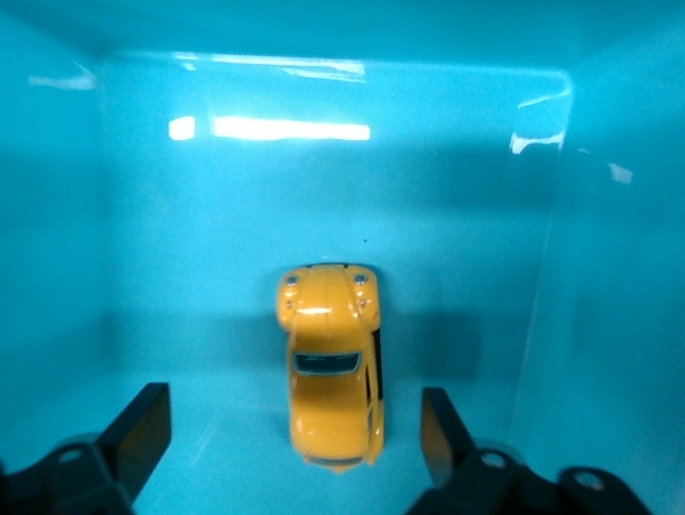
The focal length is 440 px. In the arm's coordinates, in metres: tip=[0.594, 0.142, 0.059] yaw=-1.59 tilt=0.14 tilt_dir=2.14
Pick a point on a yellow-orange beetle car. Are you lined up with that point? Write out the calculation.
Yellow-orange beetle car: pixel (329, 318)
Going straight down, the gripper lands at: (308, 378)
Error right in the picture: about 0.009 m
Error up in the picture: about 0.027 m
Picture right, in the arm's axes = (cos(yaw), sin(yaw)) = (cos(-1.59), sin(-1.59)) = (-0.019, -1.000)
Picture up, in the arm's axes = (-sin(yaw), cos(yaw)) = (1.000, -0.019)
Move = error right * picture right + error up * picture up = 0.009 * (-0.019, -1.000) + 0.027 * (1.000, -0.019) = (0.027, -0.010) m
Target = tip + move = (0.594, 0.142) + (0.027, -0.010) = (0.621, 0.132) m
Distance to move = sqrt(0.027^2 + (-0.010)^2) = 0.029 m
Lined up (within 0.02 m)? 0.029 >= 0.02, so no
